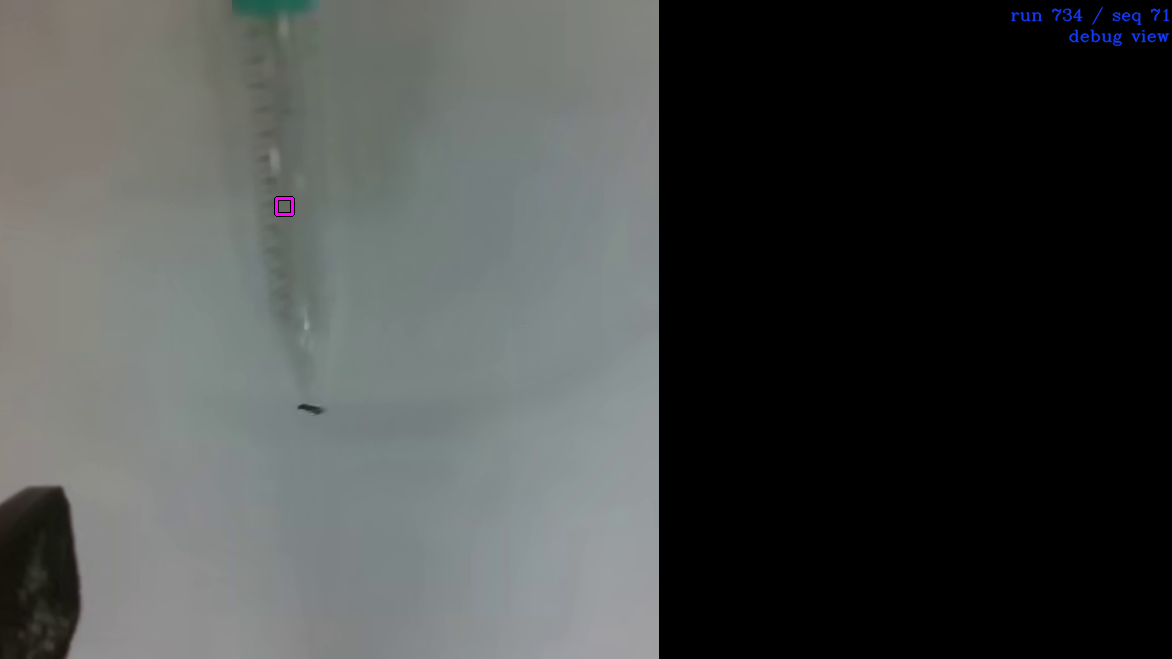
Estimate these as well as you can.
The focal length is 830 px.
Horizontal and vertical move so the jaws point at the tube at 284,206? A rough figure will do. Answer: You'd go 1 inch to the left and 0 inches up.
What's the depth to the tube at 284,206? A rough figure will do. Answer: That's 10 inches.
